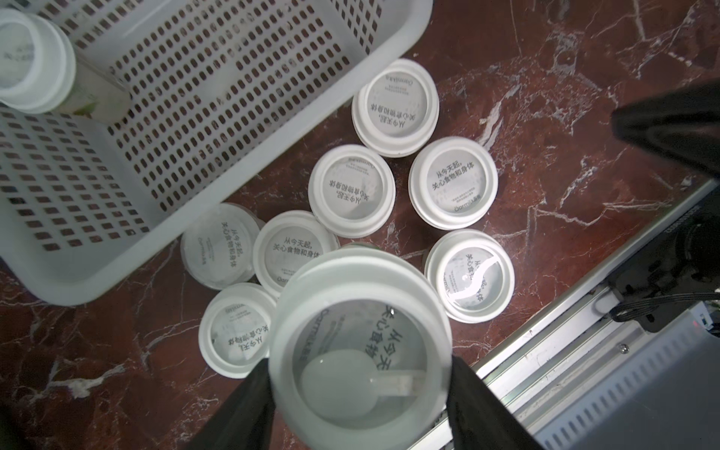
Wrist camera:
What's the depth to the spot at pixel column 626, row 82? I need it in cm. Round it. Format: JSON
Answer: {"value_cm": 28}
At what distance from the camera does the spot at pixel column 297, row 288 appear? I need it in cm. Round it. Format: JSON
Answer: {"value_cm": 9}
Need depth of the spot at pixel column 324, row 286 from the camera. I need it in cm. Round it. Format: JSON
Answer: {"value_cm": 8}
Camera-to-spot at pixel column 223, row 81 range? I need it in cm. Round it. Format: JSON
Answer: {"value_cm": 27}
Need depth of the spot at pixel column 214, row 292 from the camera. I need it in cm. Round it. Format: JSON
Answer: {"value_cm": 28}
